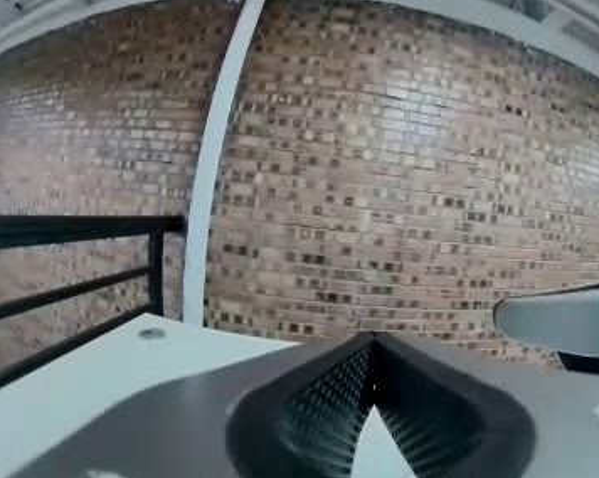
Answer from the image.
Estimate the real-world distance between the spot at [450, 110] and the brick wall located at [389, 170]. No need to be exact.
50 centimeters
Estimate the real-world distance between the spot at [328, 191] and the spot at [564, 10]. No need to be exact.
197 centimeters
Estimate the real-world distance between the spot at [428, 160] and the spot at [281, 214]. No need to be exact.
80 centimeters
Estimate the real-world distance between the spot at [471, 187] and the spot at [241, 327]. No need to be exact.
144 centimeters
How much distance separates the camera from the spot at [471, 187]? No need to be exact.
110 centimeters
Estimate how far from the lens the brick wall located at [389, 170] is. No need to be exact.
118 centimeters
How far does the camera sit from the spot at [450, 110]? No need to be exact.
109 centimeters
